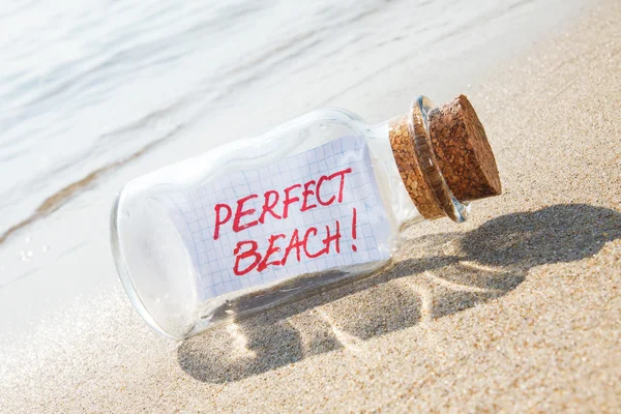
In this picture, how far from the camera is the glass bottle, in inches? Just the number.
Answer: 13
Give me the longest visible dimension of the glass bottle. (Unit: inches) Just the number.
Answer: 5
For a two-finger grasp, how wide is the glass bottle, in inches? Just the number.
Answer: 2
